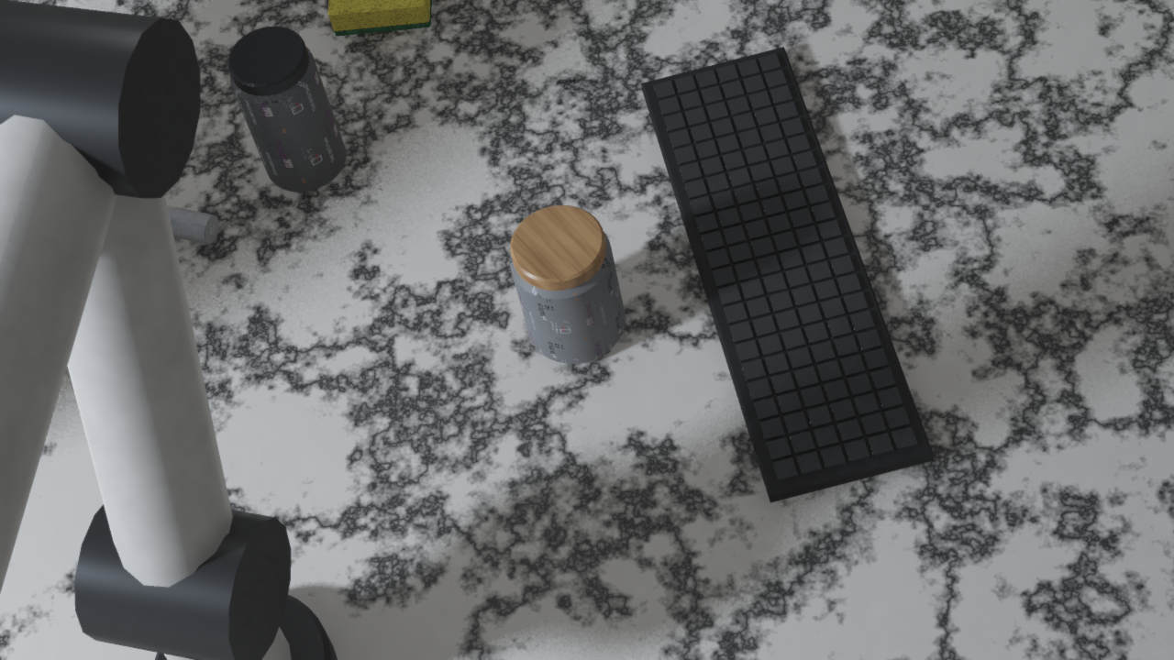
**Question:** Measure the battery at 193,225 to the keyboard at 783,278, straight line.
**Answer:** 0.51 m

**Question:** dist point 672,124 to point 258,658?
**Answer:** 0.63 m

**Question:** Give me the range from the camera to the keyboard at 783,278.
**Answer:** 1.80 m

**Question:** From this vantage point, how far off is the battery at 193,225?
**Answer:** 1.90 m

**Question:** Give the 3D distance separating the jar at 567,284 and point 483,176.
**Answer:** 0.25 m

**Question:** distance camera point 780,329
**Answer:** 1.77 m

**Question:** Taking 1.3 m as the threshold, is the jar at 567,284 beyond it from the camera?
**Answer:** Yes

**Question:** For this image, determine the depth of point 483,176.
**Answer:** 1.92 m

